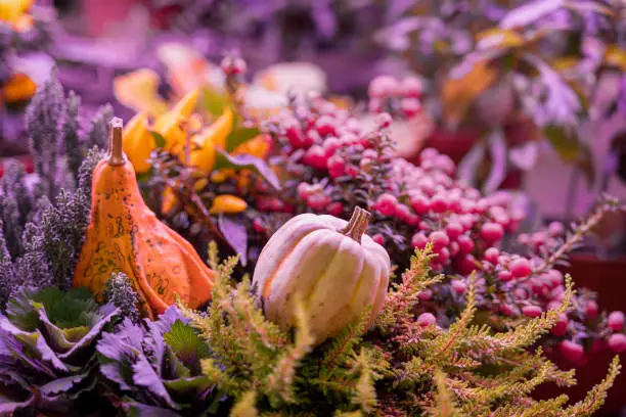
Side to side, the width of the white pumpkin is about 7.5 centimetres.
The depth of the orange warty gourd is 48.4 centimetres.
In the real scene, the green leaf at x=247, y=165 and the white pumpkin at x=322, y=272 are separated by 13.5 centimetres, point to point.
